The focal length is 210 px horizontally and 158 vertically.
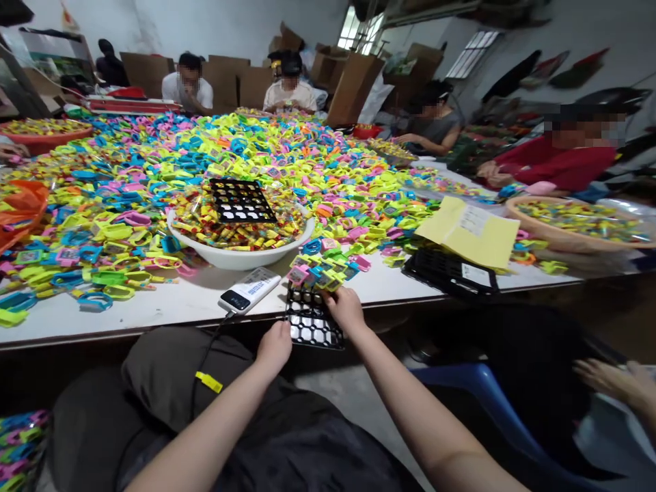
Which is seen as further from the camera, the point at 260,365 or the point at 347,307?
the point at 347,307

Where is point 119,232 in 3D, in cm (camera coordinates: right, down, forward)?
(-47.0, -4.1, 37.2)

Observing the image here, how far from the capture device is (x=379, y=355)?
38.2 cm

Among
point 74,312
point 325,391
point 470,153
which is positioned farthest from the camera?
point 470,153

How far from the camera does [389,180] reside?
102.9cm

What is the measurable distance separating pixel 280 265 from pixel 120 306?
39.3 centimetres

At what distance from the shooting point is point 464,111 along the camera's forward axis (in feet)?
16.139

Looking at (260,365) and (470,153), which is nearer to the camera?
(260,365)

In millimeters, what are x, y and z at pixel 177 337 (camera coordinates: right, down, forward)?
(-240, 201, 296)

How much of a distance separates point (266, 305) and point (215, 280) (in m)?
0.143

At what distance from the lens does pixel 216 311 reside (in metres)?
0.384

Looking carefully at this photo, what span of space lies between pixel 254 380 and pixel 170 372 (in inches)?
4.98

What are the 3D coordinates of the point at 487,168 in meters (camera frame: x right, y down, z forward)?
(0.870, -0.597, 1.549)

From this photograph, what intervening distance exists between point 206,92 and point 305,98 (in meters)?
0.916

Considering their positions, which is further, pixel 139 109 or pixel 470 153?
pixel 470 153

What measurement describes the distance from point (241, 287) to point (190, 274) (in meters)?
0.129

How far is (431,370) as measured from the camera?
1043 millimetres

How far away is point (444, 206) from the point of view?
0.842 metres

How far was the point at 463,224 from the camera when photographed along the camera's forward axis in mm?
816

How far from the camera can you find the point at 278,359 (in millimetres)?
350

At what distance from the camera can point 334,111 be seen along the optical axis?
1.782m

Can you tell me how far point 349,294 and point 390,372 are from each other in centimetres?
17.0

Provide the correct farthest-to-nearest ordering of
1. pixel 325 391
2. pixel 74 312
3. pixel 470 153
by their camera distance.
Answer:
pixel 470 153 > pixel 325 391 > pixel 74 312
